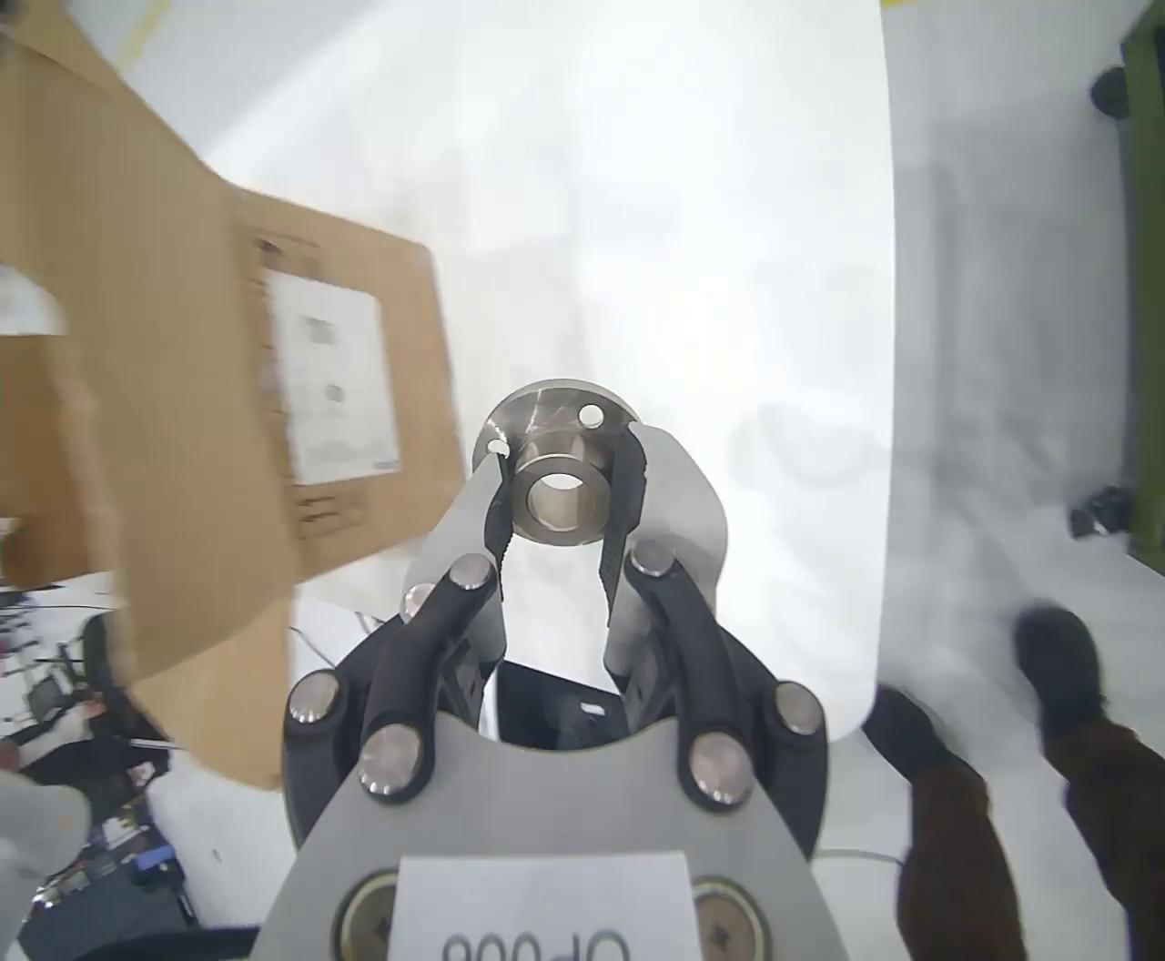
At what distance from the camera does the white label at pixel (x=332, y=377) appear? 28.3 cm
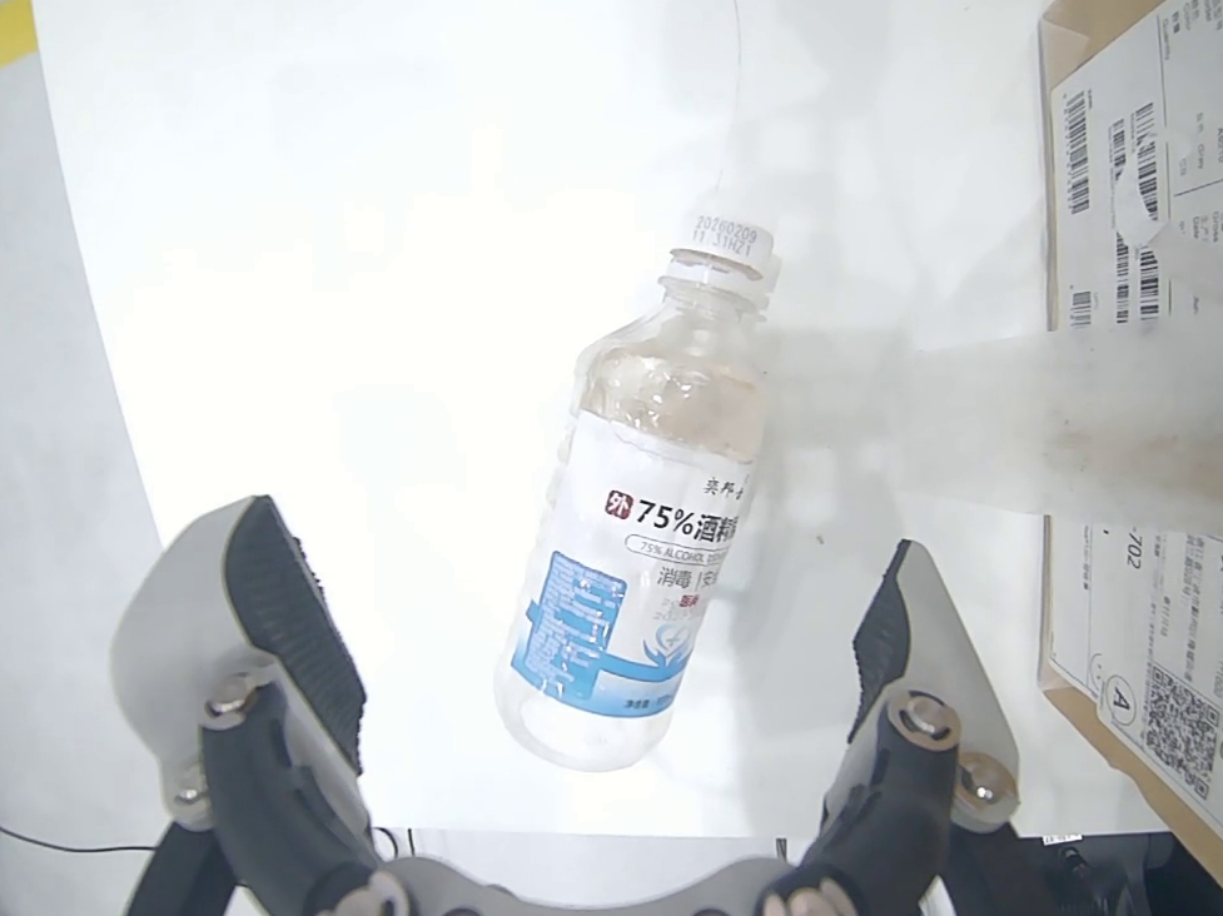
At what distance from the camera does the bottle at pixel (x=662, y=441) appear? 16.6 cm
